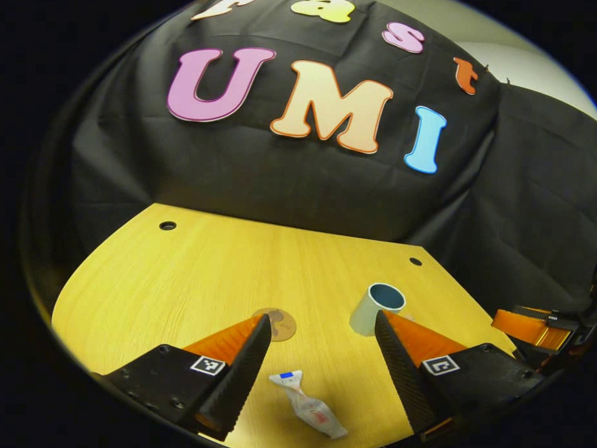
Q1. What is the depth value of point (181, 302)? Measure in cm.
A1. 31.9 centimetres

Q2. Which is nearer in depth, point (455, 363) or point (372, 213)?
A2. point (455, 363)

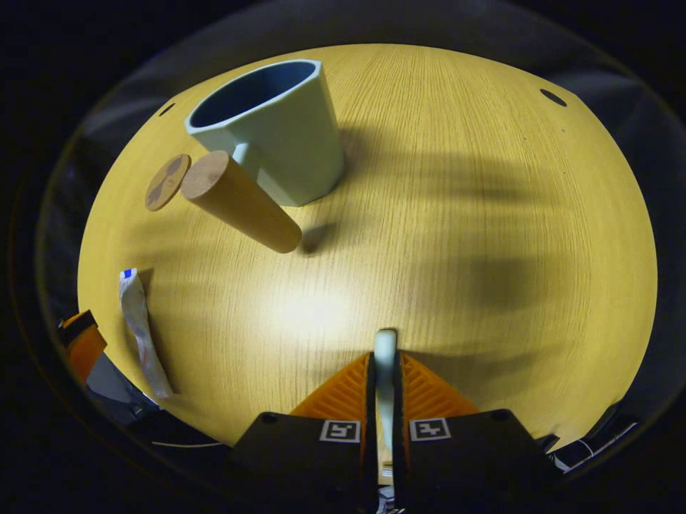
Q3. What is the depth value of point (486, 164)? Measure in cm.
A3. 14.6 centimetres

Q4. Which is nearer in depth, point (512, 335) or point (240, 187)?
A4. point (240, 187)

